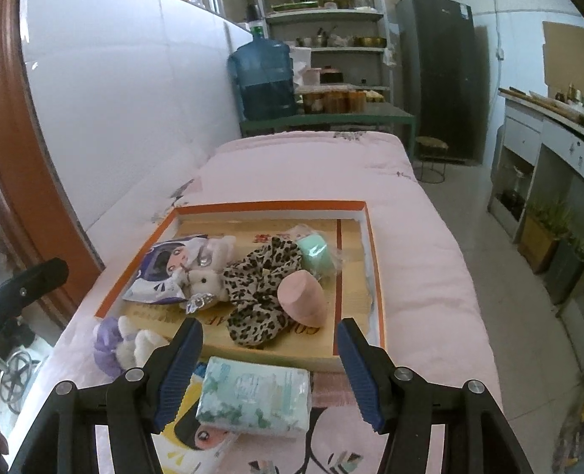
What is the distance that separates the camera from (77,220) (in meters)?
0.299

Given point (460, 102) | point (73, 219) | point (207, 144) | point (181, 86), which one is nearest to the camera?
point (73, 219)

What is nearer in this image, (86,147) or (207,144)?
(86,147)

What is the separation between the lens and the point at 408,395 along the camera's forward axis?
6.3cm

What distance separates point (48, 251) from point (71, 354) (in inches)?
5.79

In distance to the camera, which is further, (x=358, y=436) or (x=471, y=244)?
(x=471, y=244)

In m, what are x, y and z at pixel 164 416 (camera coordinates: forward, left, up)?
(0.058, 0.038, -0.054)

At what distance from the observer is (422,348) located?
0.204m

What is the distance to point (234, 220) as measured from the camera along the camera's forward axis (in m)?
0.394

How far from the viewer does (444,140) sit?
1.871m

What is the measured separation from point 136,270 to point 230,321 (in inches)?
6.38

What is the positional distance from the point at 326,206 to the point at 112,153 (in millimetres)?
387

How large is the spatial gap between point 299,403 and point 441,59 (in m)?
2.354

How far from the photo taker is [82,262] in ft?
1.009

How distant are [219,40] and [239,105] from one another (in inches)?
13.57

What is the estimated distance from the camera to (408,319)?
0.760 feet

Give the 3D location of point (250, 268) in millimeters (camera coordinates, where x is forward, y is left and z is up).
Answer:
(266, 42, -32)

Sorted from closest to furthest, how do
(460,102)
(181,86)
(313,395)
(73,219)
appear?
(313,395), (73,219), (181,86), (460,102)

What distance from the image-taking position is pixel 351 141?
665 mm

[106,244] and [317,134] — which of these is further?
[317,134]

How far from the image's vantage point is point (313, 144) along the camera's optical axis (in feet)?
2.211

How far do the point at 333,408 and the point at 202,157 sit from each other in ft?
2.483

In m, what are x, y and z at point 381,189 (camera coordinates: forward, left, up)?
(0.452, -0.164, 0.087)
